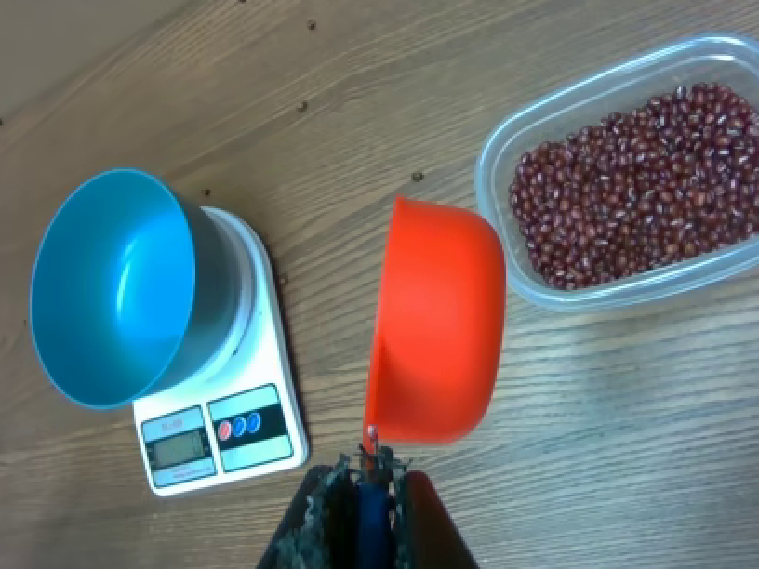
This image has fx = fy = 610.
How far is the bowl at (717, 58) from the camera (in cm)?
31.3
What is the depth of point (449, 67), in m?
0.436
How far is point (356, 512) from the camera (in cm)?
7.9
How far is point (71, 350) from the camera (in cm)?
45.6
